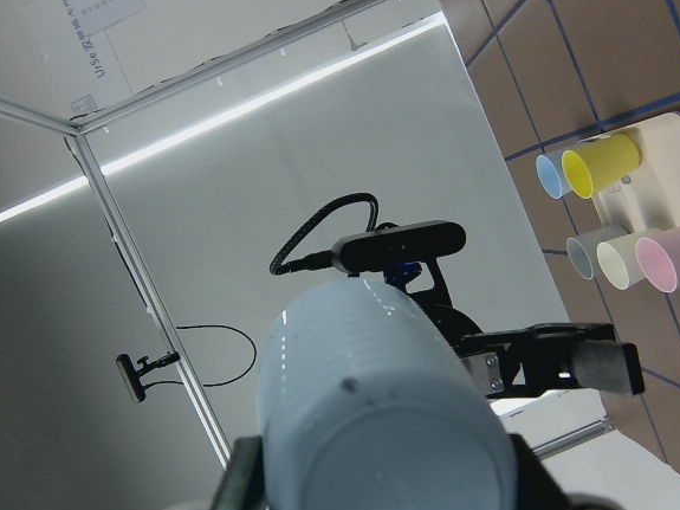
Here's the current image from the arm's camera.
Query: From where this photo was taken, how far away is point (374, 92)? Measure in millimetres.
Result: It's 2352 millimetres away.
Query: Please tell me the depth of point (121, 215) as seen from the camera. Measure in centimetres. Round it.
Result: Approximately 132 centimetres.
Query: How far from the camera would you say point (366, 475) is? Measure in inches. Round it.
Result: 5 inches.
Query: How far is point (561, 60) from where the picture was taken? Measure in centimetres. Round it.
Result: 88 centimetres from the camera.
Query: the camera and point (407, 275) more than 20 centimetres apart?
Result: Yes.
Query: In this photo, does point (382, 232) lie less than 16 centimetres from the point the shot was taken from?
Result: No.
